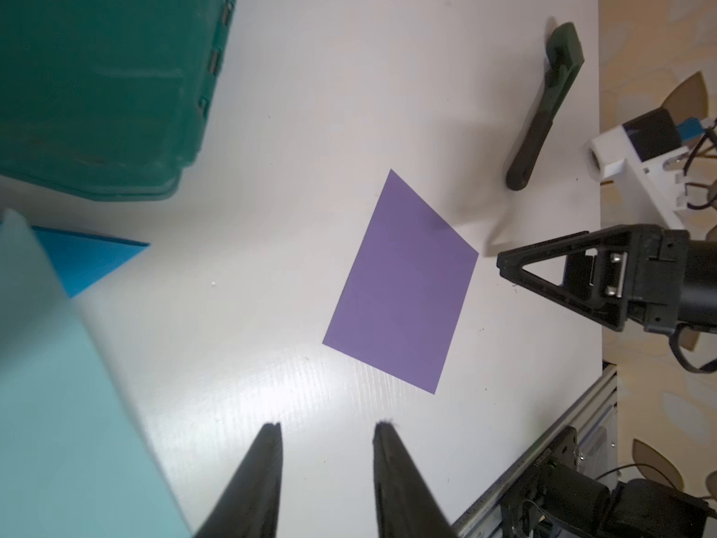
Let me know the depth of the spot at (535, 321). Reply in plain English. The spot at (535, 321) sits about 0.428 metres away.
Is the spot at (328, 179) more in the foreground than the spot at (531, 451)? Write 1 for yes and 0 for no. 1
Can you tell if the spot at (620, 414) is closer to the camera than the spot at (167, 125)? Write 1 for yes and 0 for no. 0
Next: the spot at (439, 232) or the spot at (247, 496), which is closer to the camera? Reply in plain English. The spot at (247, 496).
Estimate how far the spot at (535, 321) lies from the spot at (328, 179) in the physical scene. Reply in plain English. ~0.348 metres
